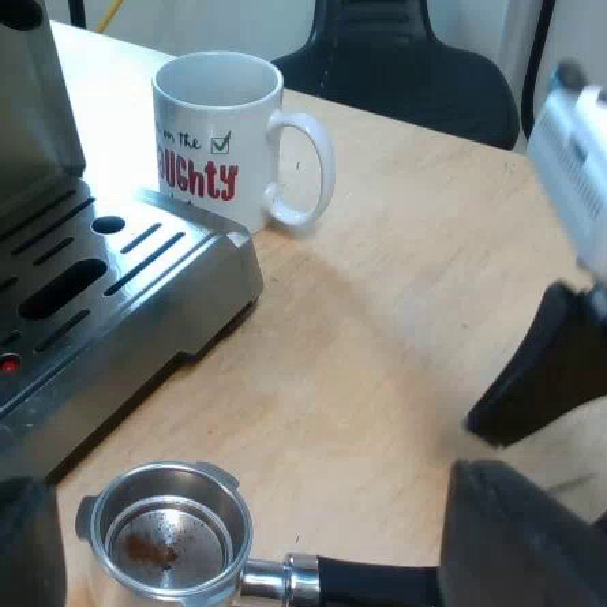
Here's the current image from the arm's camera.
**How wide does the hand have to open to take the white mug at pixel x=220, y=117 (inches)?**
Measured across, the white mug at pixel x=220, y=117 comes to 4.2 in.

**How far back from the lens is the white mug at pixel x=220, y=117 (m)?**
Looking through the camera, the white mug at pixel x=220, y=117 is about 0.483 m away.

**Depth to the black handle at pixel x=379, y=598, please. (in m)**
The z-distance from the camera to the black handle at pixel x=379, y=598 is 0.313 m.

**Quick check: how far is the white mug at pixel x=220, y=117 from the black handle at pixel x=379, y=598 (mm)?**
The distance separating the white mug at pixel x=220, y=117 and the black handle at pixel x=379, y=598 is roughly 291 mm.

